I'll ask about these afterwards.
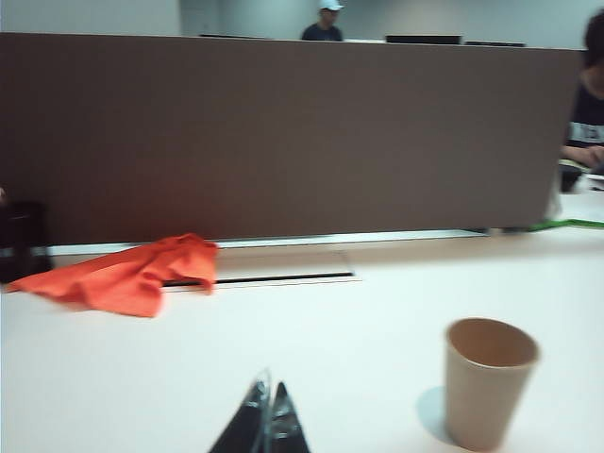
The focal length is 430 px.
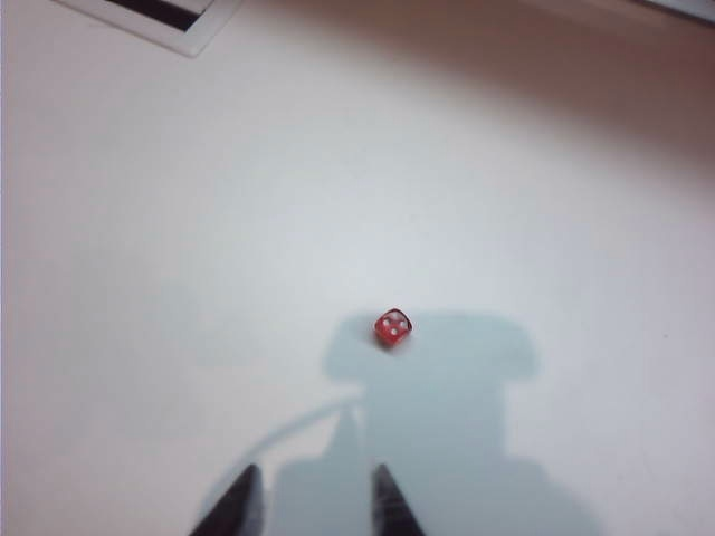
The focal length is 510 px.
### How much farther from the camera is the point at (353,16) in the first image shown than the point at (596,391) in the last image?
3429 millimeters

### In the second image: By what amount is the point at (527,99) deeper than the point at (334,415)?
66 millimeters

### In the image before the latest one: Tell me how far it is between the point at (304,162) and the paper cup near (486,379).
476 millimeters

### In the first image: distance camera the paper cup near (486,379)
326 millimeters

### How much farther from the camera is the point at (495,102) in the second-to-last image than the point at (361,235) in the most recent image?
491 millimeters

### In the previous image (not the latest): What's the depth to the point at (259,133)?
690 millimeters

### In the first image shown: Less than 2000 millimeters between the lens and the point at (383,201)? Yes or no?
Yes

